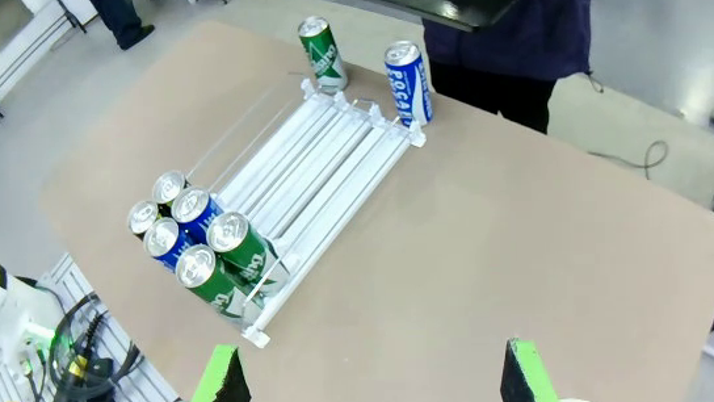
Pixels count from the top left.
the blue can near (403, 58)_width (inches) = 2.0
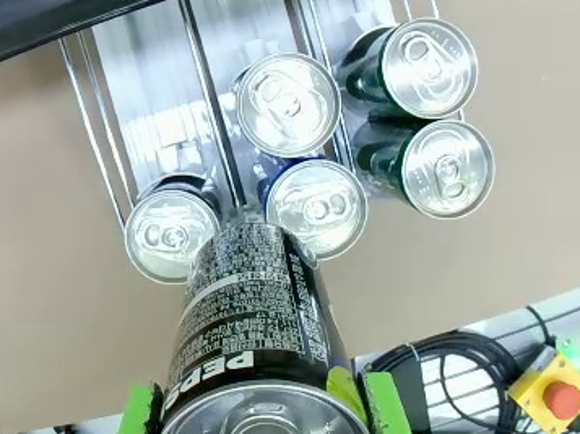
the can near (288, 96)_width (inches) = 2.0
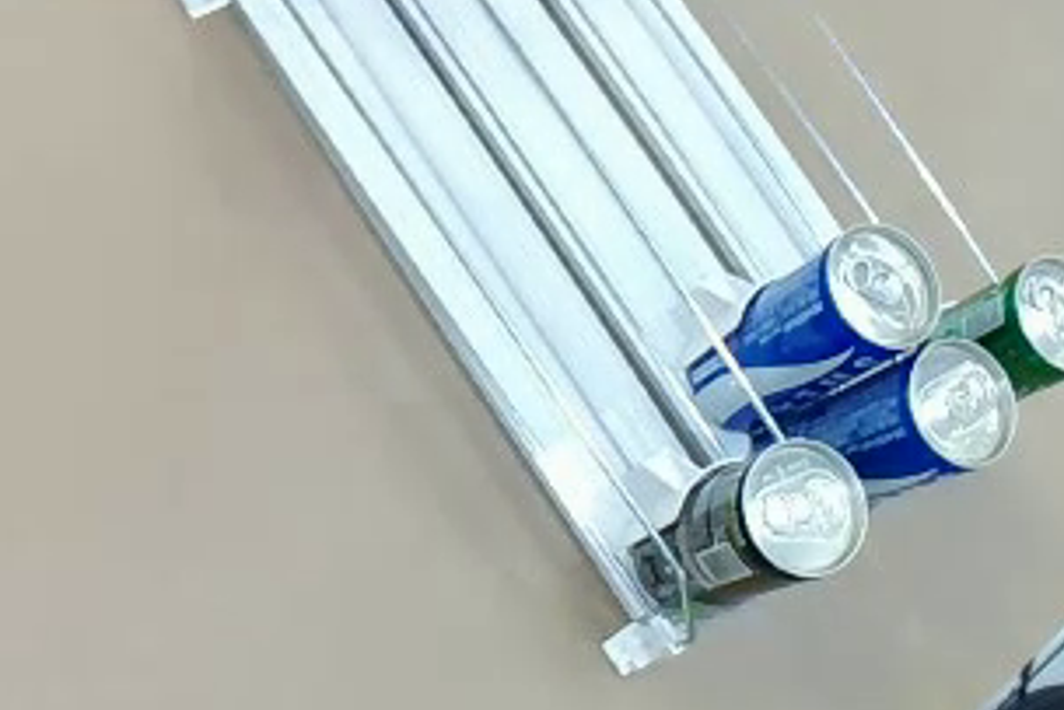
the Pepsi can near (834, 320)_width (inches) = 2.0
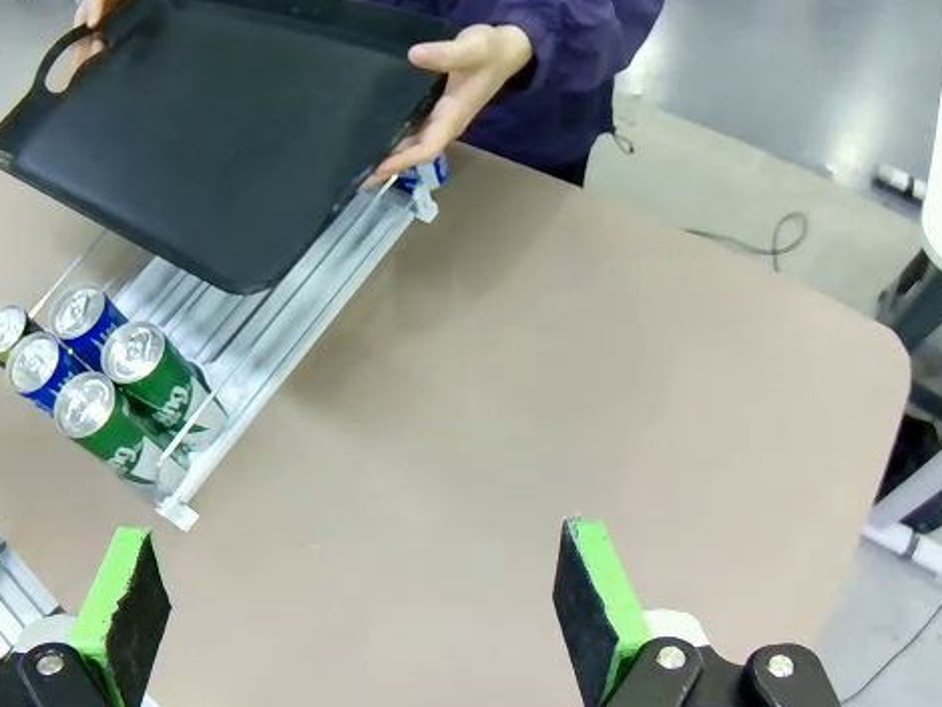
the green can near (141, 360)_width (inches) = 1.8
